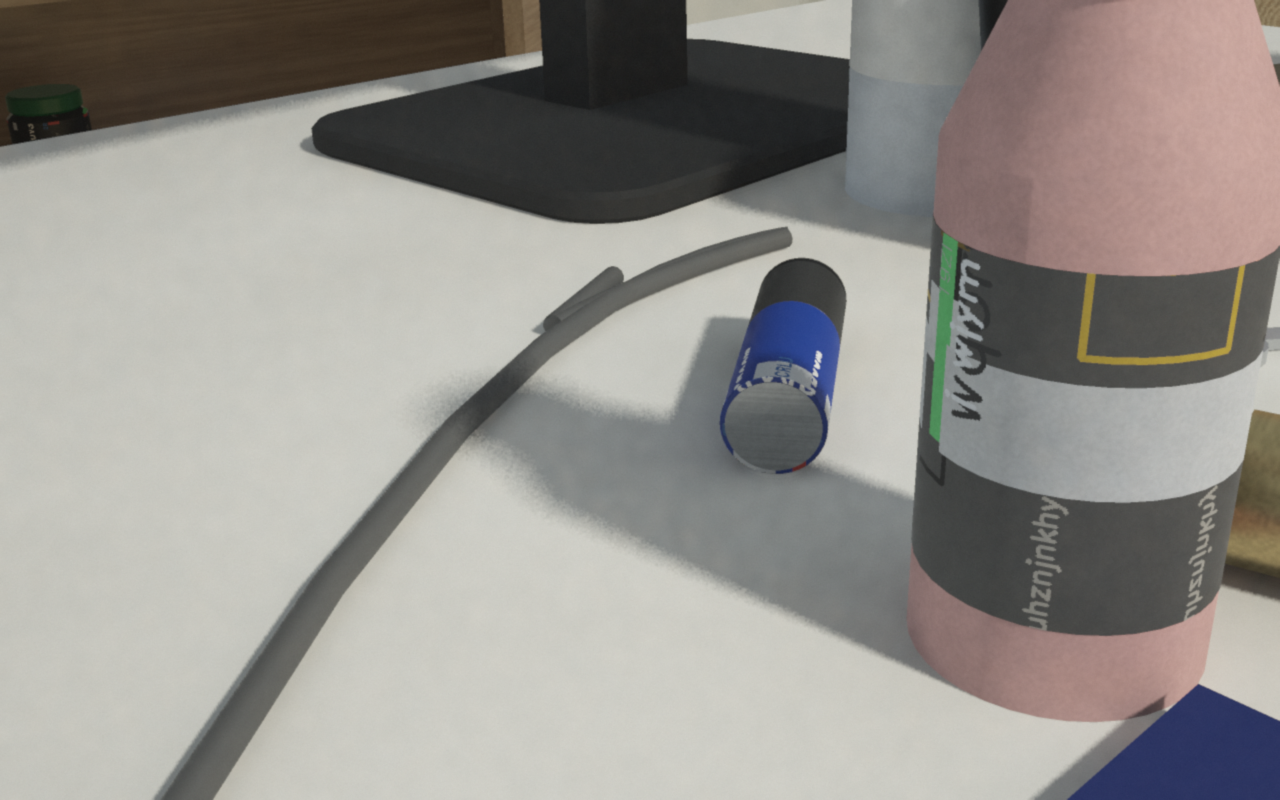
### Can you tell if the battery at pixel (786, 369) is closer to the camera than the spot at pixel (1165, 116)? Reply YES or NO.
NO.

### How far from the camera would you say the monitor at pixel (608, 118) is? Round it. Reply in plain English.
I'd say 0.50 m.

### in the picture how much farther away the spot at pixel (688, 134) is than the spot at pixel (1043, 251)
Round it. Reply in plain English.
It's 0.30 m farther away.

